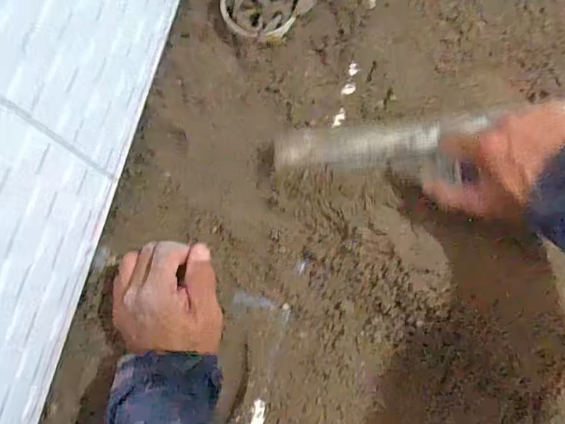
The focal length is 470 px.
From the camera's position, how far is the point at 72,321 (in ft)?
1.46

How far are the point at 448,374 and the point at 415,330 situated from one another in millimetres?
46

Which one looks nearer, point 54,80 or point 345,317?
point 54,80

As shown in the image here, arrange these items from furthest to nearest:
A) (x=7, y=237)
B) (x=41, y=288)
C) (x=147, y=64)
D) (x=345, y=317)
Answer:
(x=147, y=64) → (x=345, y=317) → (x=41, y=288) → (x=7, y=237)

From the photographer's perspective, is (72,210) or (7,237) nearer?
(7,237)

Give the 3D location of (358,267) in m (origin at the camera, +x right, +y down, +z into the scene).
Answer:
(0.071, 0.051, 0.436)

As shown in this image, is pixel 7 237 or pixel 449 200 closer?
pixel 7 237

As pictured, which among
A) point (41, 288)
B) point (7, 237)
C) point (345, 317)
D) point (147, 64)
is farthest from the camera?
point (147, 64)

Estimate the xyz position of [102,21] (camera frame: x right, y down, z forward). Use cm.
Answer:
(-15.2, -16.2, 40.0)

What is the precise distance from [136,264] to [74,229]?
60 millimetres

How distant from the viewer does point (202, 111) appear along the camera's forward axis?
20.44 inches

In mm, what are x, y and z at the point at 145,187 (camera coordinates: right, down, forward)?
(-140, -26, 489)

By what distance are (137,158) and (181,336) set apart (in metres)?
0.20

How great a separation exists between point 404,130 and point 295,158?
11.0 cm

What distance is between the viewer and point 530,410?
402 millimetres

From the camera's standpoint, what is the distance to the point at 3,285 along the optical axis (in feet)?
1.14

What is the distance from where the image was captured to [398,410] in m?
0.42

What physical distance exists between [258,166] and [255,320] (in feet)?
0.50

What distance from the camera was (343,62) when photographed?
51.7cm

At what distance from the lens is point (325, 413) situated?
1.390 ft

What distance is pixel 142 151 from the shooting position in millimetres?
498

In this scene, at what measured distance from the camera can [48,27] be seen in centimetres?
34.0

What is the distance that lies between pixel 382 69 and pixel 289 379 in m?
0.33
